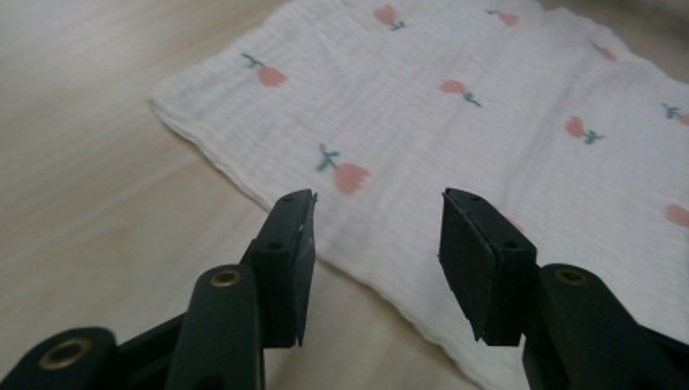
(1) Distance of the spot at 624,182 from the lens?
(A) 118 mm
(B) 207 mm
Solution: (B)
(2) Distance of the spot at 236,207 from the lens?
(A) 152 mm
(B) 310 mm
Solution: (A)
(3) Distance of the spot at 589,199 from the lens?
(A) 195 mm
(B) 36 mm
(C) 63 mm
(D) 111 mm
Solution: (A)
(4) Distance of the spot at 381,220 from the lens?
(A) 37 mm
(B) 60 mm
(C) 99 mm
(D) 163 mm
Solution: (D)
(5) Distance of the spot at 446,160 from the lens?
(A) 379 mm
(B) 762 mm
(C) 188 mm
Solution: (C)
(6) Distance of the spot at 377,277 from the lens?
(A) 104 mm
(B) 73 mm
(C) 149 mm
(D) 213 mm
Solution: (C)
